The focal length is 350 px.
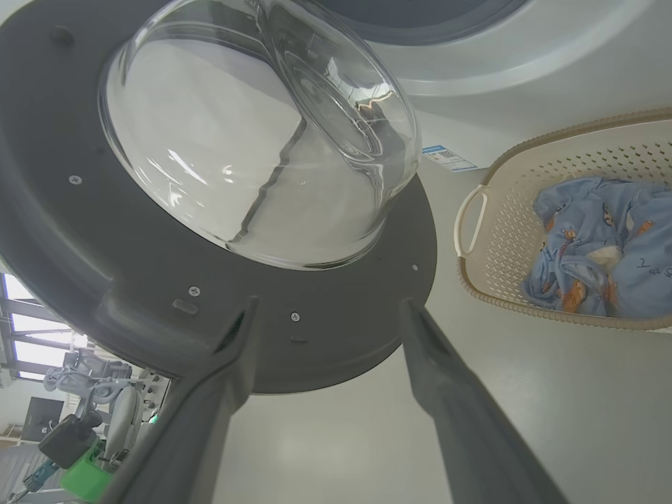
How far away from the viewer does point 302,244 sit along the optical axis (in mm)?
296

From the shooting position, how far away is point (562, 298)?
17.51 inches

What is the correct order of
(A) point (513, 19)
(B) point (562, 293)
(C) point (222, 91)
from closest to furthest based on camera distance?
1. (C) point (222, 91)
2. (A) point (513, 19)
3. (B) point (562, 293)

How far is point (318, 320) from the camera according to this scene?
0.892 feet

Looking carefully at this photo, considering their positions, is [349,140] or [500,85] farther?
[500,85]

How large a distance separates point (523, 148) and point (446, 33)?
0.190m

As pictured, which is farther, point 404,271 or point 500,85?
point 500,85

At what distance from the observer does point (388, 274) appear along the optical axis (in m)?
0.335

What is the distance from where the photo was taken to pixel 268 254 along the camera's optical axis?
280 millimetres

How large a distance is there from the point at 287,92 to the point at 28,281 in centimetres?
24.2

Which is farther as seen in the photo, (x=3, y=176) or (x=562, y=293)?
(x=562, y=293)

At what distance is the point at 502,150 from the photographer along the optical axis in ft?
1.963

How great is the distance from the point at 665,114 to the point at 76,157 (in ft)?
1.757

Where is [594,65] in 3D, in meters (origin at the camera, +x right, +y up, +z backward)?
(0.263, 0.190, -0.364)

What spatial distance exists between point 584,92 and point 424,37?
0.196m

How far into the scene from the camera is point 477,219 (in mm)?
535

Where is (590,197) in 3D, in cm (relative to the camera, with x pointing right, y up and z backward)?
(32.9, 7.0, -45.6)

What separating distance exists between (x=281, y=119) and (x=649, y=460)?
527 mm

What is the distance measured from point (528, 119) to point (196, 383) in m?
0.553

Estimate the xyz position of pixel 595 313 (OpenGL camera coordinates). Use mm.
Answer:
(329, -79, -435)

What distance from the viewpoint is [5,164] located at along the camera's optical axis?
0.207 m

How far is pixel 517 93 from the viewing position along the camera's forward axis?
0.447m

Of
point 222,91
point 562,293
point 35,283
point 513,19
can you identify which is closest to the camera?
point 35,283
